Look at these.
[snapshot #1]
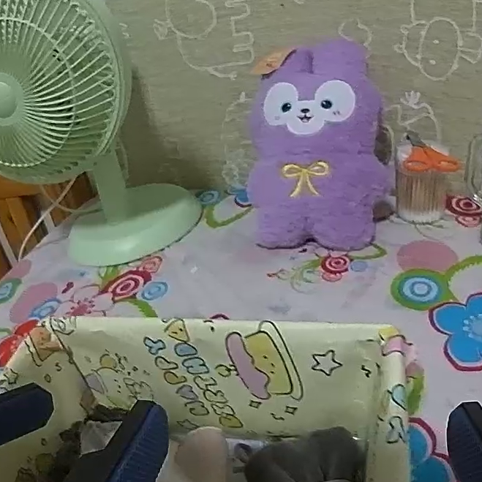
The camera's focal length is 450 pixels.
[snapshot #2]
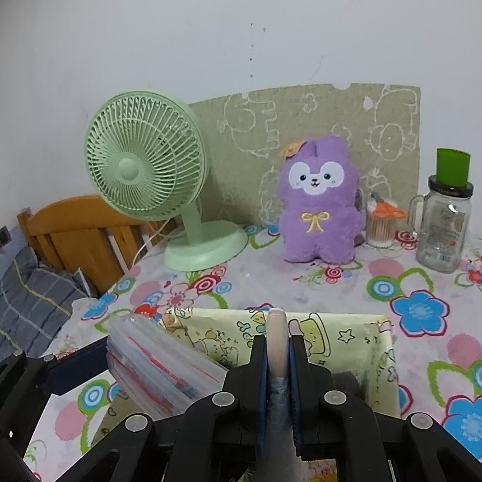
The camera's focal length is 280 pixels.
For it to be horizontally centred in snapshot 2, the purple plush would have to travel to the left.
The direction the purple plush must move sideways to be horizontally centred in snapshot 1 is left.
